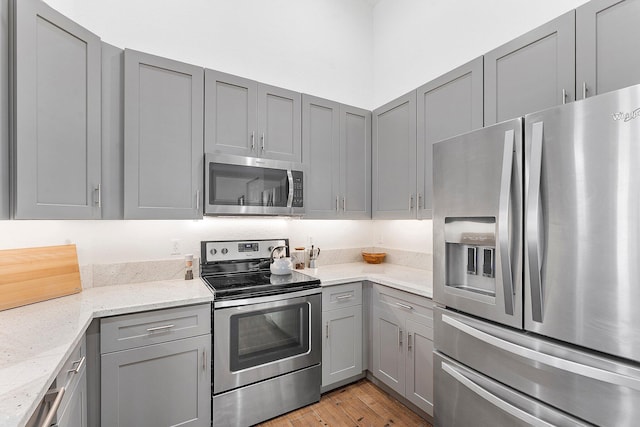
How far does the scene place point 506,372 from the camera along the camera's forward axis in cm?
139

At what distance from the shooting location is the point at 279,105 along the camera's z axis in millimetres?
2486

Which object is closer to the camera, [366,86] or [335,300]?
[335,300]

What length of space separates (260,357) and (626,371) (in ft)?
5.95

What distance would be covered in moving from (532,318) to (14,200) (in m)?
2.32

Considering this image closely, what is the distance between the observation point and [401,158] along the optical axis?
2613 millimetres

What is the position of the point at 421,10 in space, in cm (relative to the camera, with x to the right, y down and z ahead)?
(95, -191, 286)

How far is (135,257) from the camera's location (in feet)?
7.32

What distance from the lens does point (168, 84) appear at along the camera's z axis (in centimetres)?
204

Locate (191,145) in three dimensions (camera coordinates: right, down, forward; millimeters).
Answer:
(-896, -474, 2127)

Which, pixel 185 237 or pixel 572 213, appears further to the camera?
pixel 185 237

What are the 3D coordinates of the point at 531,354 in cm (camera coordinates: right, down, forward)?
(87, 58, 125)

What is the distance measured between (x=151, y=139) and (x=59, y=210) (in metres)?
0.68

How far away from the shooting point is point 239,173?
2250 mm

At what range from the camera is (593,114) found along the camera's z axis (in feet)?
3.64

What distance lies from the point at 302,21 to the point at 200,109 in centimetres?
159

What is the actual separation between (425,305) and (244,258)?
1.47 metres

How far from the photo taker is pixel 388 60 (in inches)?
127

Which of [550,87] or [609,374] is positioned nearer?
[609,374]

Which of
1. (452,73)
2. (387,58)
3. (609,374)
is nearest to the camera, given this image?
(609,374)

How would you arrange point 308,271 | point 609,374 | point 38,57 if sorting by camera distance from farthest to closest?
point 308,271 > point 38,57 > point 609,374

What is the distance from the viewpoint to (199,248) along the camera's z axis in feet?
8.03

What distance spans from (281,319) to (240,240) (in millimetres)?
800
